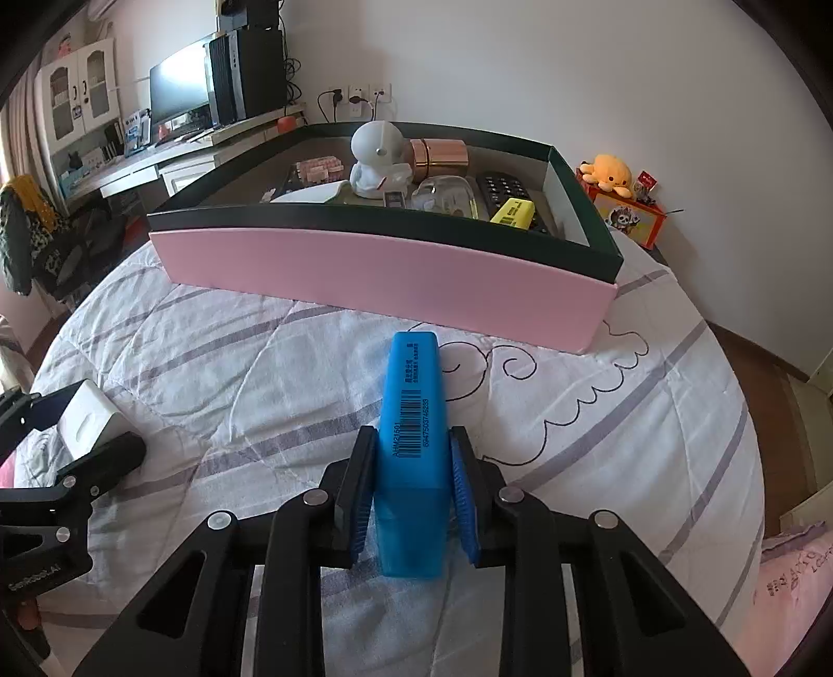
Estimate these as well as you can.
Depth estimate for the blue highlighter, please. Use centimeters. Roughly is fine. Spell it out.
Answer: nine centimetres
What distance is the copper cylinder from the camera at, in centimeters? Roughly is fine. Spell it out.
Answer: twenty-four centimetres
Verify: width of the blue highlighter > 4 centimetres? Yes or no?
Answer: no
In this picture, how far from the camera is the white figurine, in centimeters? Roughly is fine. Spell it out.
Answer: twenty centimetres
